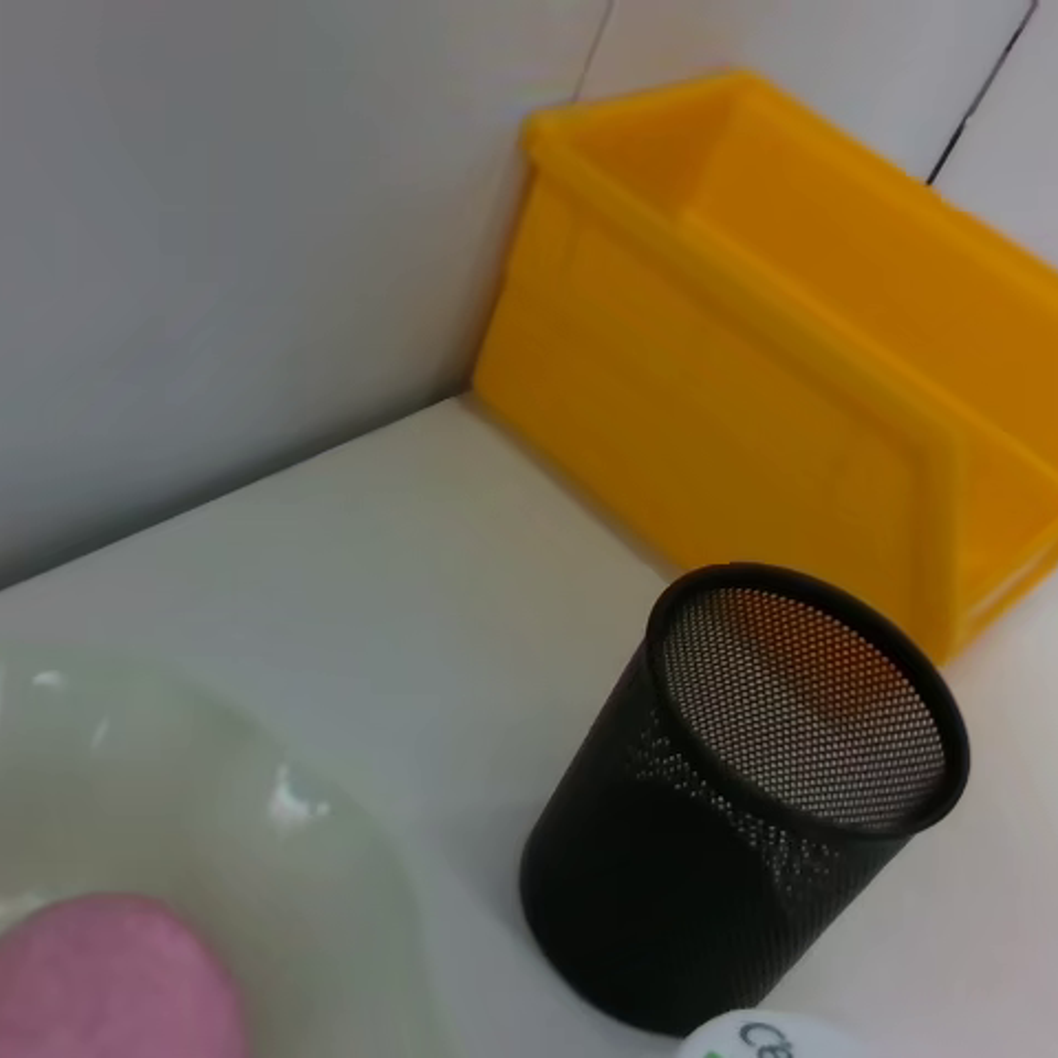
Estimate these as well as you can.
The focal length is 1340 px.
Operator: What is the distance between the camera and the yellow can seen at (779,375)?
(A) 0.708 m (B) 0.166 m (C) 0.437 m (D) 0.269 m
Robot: (C) 0.437 m
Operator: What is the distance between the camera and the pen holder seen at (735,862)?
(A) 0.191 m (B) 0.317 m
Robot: (B) 0.317 m
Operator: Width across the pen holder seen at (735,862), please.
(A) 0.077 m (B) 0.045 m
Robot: (A) 0.077 m
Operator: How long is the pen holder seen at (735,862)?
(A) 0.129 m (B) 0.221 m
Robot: (A) 0.129 m
